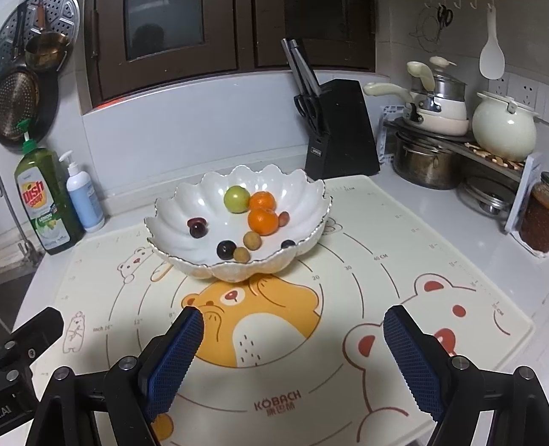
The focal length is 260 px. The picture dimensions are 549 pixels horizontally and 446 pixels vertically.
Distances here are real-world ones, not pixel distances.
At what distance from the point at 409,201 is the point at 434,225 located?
0.09 m

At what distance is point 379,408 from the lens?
18.3 cm

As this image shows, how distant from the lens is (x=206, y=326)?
0.934 ft

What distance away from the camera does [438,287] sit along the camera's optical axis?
29.7 cm

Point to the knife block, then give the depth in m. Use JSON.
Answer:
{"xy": [343, 127], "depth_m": 0.513}

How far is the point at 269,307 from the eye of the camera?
30.4cm

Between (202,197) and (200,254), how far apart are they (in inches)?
5.53

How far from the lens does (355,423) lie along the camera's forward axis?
17.4cm

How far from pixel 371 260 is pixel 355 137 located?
0.996 ft

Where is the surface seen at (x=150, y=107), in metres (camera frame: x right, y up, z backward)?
(-0.267, 0.247, -0.479)

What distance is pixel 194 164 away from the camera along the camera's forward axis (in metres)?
0.58

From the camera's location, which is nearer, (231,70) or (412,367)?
(412,367)

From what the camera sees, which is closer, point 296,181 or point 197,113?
point 296,181

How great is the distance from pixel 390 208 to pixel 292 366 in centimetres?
36.1

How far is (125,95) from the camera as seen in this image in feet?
1.61

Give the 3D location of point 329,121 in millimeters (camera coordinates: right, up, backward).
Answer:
(109, 207, -497)

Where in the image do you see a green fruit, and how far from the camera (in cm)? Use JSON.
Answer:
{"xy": [236, 198], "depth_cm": 45.8}

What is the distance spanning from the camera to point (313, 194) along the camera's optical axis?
1.402 ft

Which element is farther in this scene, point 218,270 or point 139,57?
point 139,57
